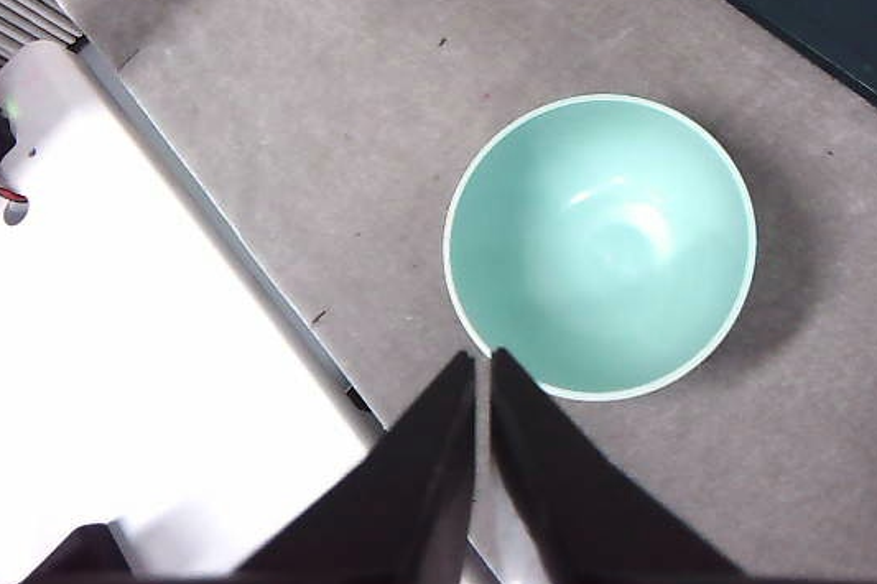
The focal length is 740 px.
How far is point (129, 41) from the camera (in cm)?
47.1
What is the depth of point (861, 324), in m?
0.295
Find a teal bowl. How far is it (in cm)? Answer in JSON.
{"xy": [601, 245], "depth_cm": 32.9}
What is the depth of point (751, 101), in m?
0.336
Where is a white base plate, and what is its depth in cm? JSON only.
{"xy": [89, 349], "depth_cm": 41.0}
